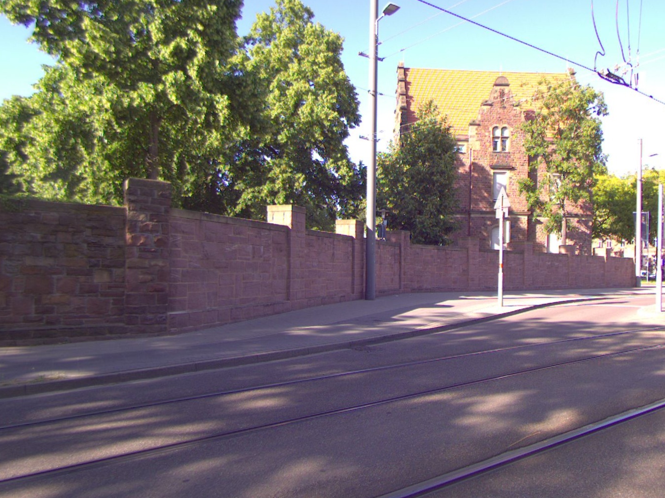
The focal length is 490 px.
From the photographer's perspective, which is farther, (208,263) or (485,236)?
(485,236)

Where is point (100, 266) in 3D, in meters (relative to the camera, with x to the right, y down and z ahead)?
(-4.05, 0.30, 8.94)

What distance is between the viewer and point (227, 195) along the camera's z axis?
36745 millimetres

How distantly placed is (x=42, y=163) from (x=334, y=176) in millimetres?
22975

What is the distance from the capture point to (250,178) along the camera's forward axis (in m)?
33.8

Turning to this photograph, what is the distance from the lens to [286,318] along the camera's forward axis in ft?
36.8

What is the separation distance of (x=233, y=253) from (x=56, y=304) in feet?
11.8

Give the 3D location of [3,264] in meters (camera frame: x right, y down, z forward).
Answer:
(-5.26, 0.24, 8.34)

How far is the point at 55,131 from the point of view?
51.1ft

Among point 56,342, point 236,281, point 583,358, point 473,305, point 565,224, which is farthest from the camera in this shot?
point 565,224

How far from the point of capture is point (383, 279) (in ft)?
63.9

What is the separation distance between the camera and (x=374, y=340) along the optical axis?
945 centimetres

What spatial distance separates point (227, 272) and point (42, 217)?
360 cm

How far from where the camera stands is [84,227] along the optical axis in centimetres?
883

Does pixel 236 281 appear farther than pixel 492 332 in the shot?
Yes

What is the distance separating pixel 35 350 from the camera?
765 cm

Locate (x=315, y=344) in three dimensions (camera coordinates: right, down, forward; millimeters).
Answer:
(-286, 1631, 8651)

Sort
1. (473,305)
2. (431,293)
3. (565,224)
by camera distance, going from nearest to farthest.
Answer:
(473,305) → (431,293) → (565,224)

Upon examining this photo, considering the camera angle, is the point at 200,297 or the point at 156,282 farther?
the point at 200,297

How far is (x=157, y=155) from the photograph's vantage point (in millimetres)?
18467

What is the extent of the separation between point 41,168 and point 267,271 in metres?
8.06

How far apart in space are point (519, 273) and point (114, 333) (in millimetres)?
22730

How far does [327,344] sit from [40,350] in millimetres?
4437
